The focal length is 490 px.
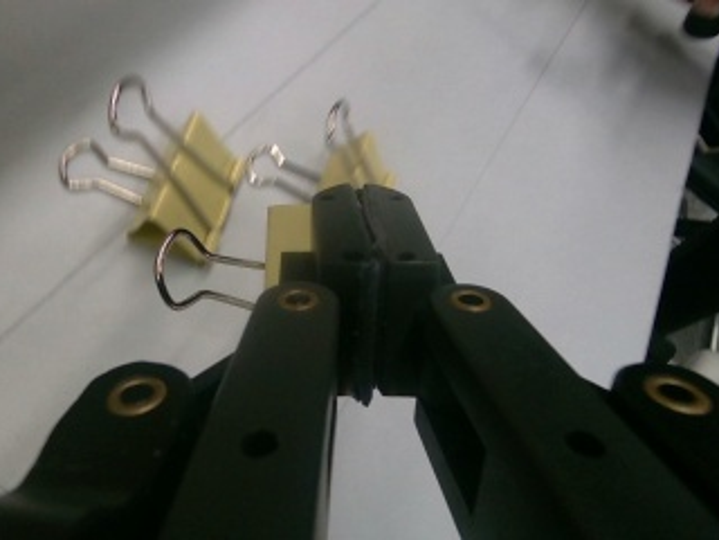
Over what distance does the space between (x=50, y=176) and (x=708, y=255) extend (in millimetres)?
514

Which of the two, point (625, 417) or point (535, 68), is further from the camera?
point (535, 68)

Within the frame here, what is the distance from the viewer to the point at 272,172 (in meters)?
0.181

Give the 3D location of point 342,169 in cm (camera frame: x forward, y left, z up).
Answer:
(17.8, 0.6, 3.6)

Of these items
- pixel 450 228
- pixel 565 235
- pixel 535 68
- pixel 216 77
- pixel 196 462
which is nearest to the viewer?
pixel 196 462

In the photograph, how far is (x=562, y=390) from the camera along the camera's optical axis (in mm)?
63

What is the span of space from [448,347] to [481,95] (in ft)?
0.687

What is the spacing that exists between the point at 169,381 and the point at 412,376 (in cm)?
4.8

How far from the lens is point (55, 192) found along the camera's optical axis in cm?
14.4

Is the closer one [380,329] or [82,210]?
[380,329]

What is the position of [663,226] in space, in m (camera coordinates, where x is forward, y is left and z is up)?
(0.279, -0.167, 0.024)

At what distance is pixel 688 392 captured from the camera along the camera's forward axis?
0.066 m

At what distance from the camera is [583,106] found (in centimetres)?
28.9

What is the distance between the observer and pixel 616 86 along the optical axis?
1.027ft

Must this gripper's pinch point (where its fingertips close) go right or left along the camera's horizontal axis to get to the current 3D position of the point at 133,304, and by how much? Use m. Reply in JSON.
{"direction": "left", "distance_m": 0.065}

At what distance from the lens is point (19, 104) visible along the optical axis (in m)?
0.148

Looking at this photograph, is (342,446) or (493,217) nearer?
(342,446)

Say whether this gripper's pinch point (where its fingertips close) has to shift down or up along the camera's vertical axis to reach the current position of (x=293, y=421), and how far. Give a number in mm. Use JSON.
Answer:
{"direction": "down", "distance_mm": 22}

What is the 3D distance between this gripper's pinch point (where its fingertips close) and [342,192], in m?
0.020

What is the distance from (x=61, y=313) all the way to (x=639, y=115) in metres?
0.331

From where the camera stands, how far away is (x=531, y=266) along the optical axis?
22.3cm

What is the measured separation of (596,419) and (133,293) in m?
0.129

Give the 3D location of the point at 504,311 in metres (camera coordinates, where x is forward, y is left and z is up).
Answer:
(0.080, -0.023, -0.007)

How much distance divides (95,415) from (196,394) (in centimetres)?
1.3

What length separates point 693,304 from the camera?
486 mm

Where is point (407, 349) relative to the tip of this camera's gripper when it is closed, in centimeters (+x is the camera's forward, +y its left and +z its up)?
(-1.4, -1.2, -2.0)

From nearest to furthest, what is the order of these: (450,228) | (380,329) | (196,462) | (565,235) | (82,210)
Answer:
(196,462) < (380,329) < (82,210) < (450,228) < (565,235)
